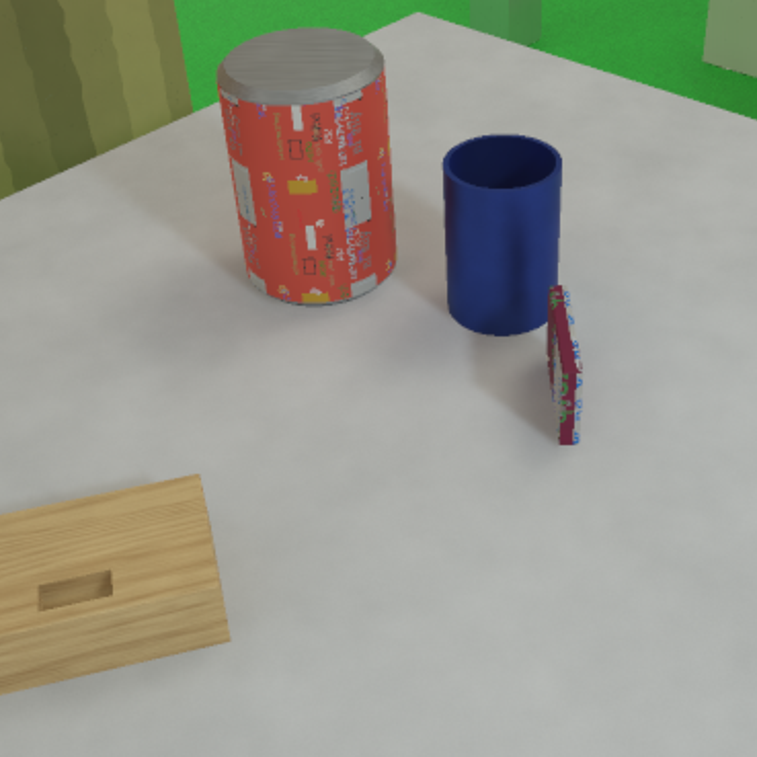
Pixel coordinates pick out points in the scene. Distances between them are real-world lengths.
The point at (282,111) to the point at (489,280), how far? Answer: approx. 11 centimeters
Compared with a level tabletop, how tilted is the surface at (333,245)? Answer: approx. 90 deg
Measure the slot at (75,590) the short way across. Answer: approx. 1 centimeter
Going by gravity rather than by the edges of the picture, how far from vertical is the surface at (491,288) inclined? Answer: approx. 0 deg
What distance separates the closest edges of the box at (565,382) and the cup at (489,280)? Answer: approx. 2 centimeters
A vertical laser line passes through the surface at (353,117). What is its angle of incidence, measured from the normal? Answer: approx. 90 deg
